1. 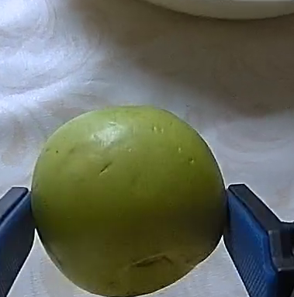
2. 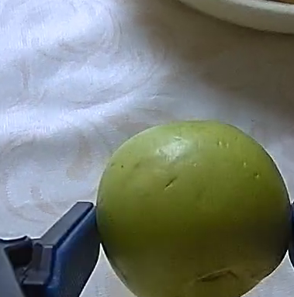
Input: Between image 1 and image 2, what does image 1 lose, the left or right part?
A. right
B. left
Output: B. left
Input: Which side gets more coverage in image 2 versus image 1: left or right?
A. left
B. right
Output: A. left
